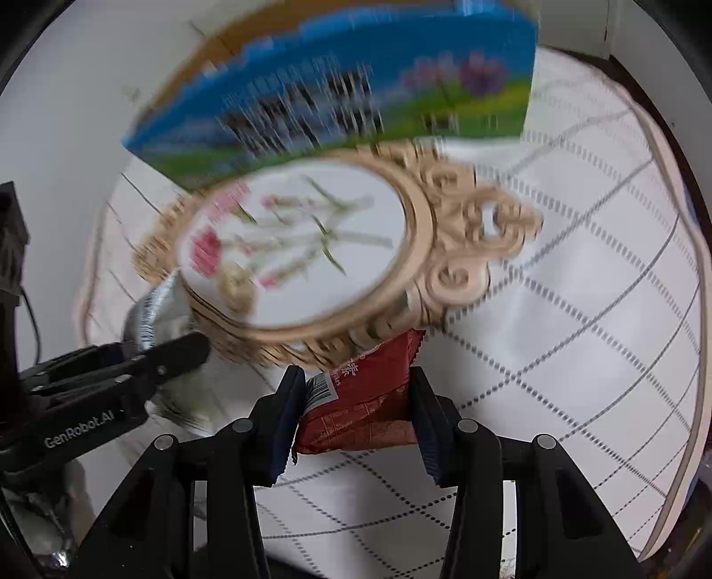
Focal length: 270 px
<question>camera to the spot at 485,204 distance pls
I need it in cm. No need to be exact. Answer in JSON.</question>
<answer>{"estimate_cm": 16}</answer>
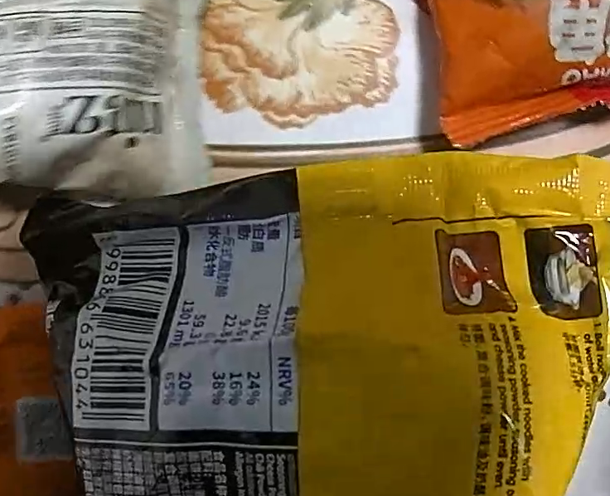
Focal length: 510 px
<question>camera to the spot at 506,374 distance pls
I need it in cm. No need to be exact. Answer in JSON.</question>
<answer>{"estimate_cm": 7}</answer>
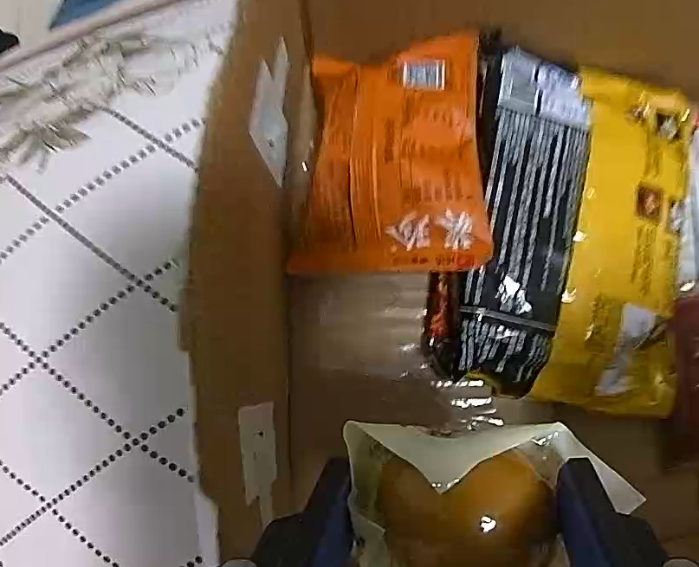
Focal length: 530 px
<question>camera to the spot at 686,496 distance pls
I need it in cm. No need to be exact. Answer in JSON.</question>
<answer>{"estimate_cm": 20}</answer>
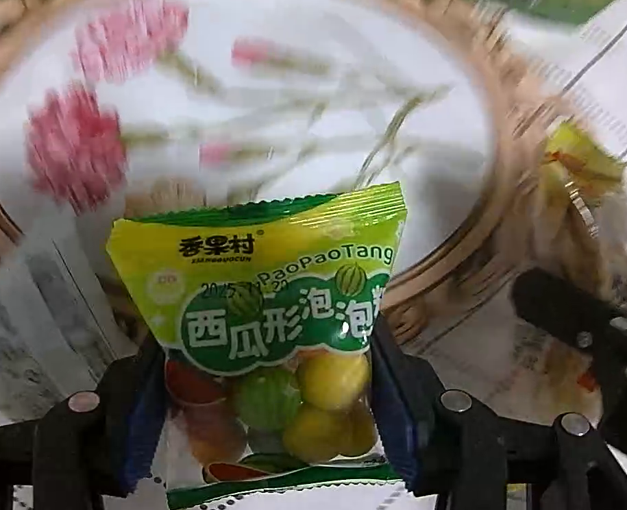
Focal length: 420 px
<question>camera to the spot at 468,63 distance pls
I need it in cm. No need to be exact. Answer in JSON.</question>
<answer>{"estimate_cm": 17}</answer>
